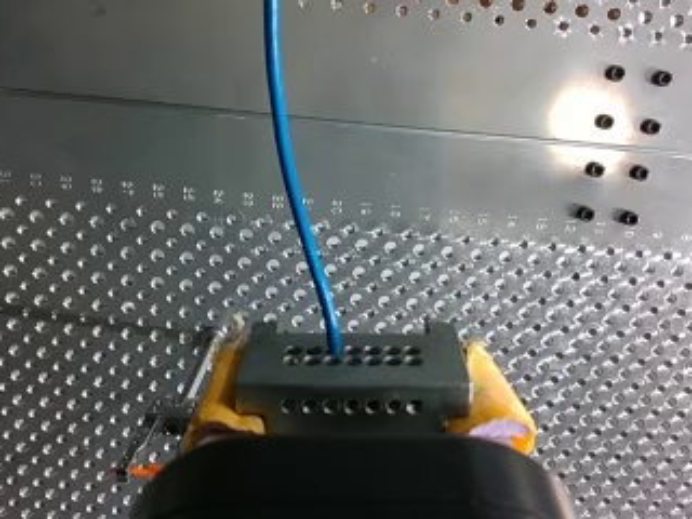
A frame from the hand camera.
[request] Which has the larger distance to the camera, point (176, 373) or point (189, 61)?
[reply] Point (176, 373)
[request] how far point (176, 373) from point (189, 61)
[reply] About 21.9 centimetres
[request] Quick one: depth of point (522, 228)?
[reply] About 44.6 centimetres
